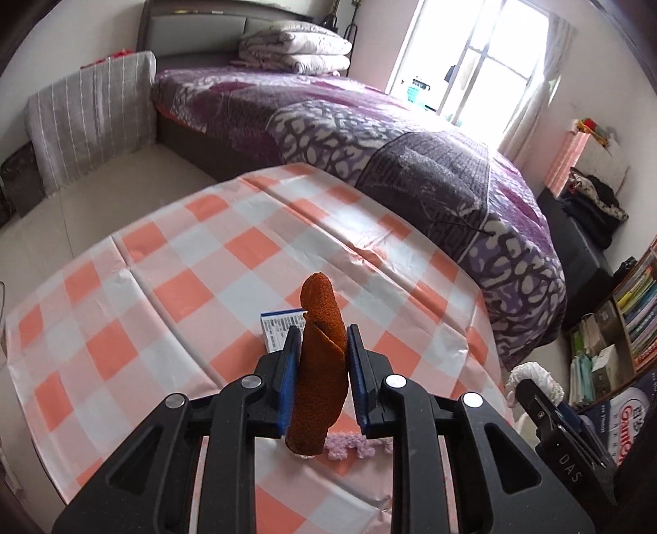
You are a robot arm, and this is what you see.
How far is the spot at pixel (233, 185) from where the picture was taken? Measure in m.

0.40

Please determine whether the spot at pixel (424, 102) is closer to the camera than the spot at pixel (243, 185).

nope

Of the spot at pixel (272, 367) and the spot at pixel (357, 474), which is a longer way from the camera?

spot at pixel (357, 474)

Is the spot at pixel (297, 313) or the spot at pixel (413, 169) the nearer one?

spot at pixel (297, 313)

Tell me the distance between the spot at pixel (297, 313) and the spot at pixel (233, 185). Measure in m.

0.27

